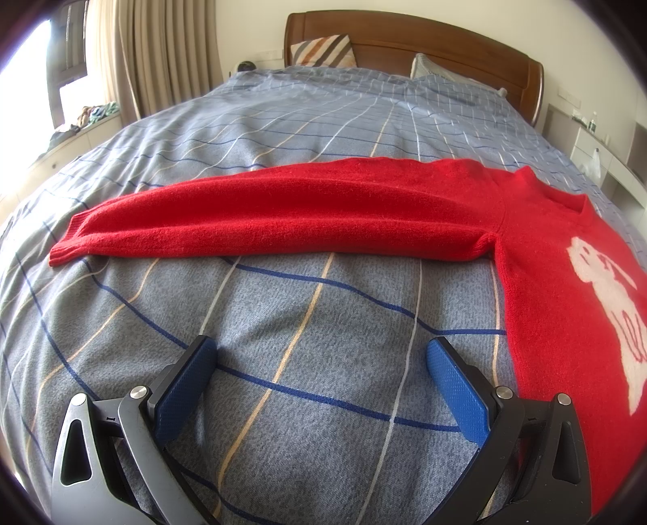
distance from camera to the bed at x=307, y=306? Tell me briefly. About 10.2 cm from the camera.
Measure how far the spot at x=113, y=188 and the spot at x=502, y=370 are from each other. Tell me briefly. About 35.0 cm.
camera distance: the spot at x=348, y=452 less than the spot at x=343, y=133? Return a boolean. true
